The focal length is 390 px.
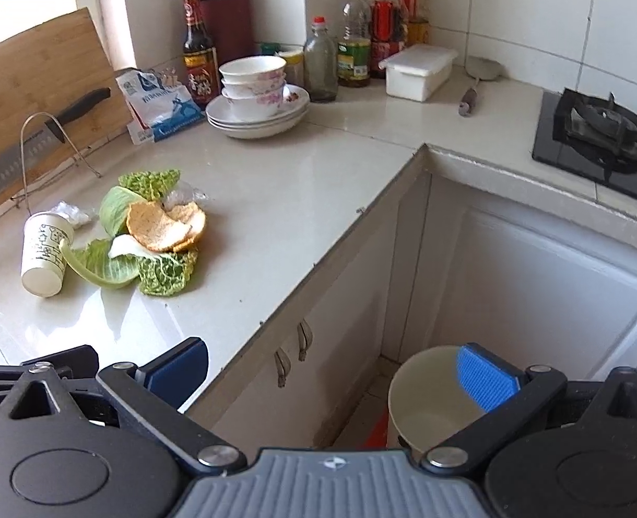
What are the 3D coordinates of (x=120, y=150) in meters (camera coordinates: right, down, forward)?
(-0.377, -0.203, 0.652)

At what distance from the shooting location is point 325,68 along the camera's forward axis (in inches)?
27.68

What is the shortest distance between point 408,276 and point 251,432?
0.519 metres

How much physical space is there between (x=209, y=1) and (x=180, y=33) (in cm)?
12.2

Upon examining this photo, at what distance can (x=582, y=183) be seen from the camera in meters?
0.518

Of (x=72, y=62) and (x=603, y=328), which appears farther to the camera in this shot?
(x=603, y=328)

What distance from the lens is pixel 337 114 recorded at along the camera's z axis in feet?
2.284

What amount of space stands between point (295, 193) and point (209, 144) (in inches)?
9.10

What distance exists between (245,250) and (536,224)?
51.3 cm

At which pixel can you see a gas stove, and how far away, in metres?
(609, 135), 0.595 metres

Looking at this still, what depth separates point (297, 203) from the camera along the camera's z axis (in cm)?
49.2

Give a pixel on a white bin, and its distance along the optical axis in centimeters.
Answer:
[431, 396], 83.3 centimeters

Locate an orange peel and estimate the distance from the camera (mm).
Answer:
(165, 224), 435 mm

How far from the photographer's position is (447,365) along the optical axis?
0.759 meters

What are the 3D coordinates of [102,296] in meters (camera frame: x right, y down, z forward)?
(-0.243, 0.043, 0.388)

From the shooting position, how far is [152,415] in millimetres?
67

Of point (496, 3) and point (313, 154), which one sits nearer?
point (313, 154)

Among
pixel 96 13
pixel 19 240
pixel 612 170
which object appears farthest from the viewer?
pixel 96 13

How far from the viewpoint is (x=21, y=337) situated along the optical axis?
1.122ft

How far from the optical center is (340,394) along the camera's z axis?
94.5 cm

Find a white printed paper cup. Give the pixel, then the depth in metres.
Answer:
(45, 253), 0.368 metres
